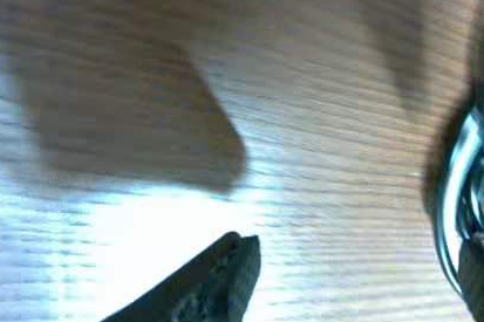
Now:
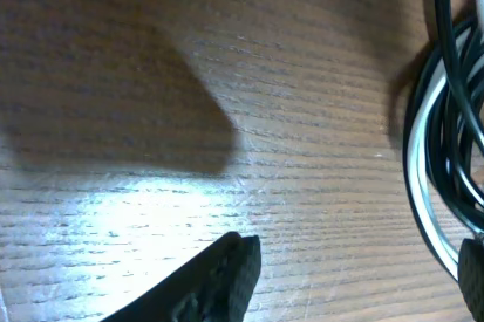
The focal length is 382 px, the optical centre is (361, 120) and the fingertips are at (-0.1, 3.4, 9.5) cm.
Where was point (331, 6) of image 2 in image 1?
[368, 42]
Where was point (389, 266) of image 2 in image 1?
[413, 283]
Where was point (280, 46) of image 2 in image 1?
[313, 73]
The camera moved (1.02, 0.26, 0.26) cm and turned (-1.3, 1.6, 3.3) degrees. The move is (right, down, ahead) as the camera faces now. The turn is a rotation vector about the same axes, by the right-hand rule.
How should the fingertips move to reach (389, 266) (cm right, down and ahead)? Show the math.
Same point in image 1: (413, 283)
Lens distortion: small
Corrected for the turn = (413, 283) rotated by (1.3, -1.6, -3.3) degrees = (411, 269)
Shift in x = 411 - 389 = 22 px
Pixels from centre = 411 - 361 = 50 px
Depth = (focal length * move right - pixels from centre * move ahead) / shift = (382 * 1.02 - 50 * 0.26) / 22 = (389.64 - 13) / 22 = 376.64 / 22 = 17.1 cm
Right of the camera = (x - centre x) * depth / focal length = (389 - 361) * 17.1 / 382 = 1.3 cm
Down from the camera = (y - centre y) * depth / focal length = (266 - 120) * 17.1 / 382 = 6.5 cm
Offset = (right, down, depth) - fingertips = (1.3, 6.5, 17.1) - (-0.1, 3.4, 9.5) = (1.4, 3.1, 7.6) cm
Between the fingers? no
